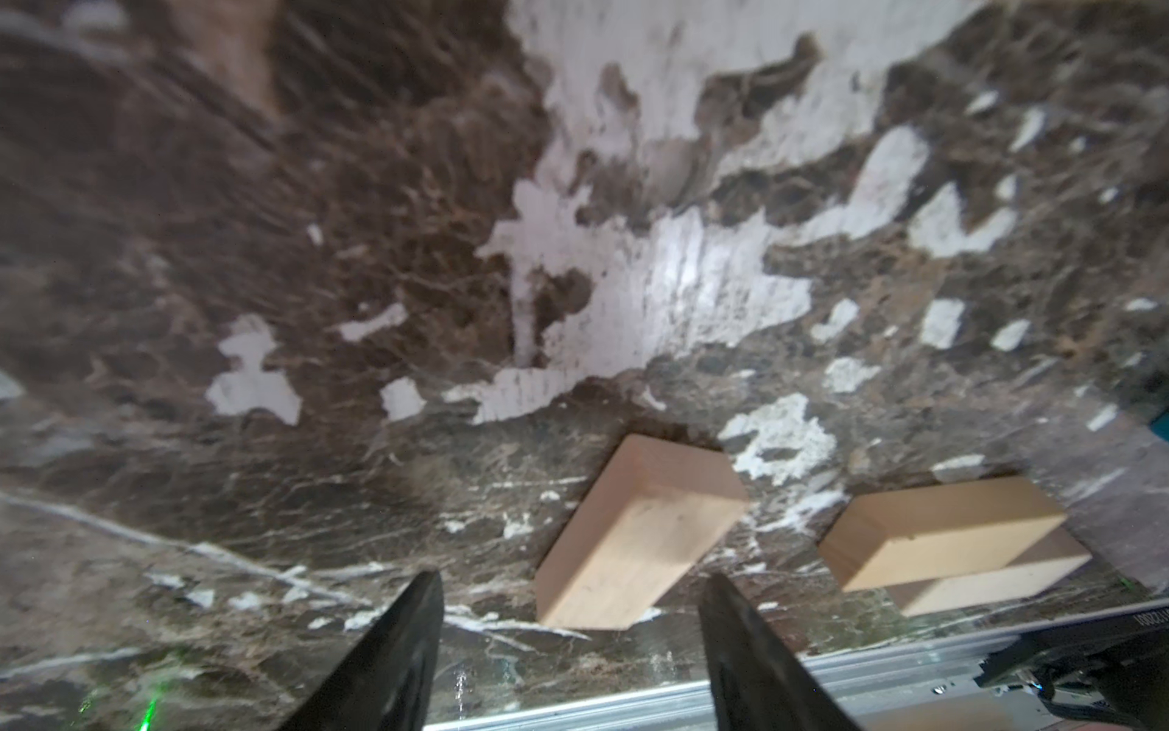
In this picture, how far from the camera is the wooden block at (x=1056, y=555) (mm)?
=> approx. 141 millimetres
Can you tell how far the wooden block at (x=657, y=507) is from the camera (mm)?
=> approx. 84 millimetres
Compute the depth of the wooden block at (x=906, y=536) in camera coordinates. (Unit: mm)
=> approx. 112 millimetres
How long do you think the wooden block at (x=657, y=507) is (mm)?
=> approx. 61 millimetres
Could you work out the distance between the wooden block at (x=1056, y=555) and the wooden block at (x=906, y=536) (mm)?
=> approx. 82 millimetres
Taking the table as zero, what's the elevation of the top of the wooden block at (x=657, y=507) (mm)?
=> approx. 15 millimetres
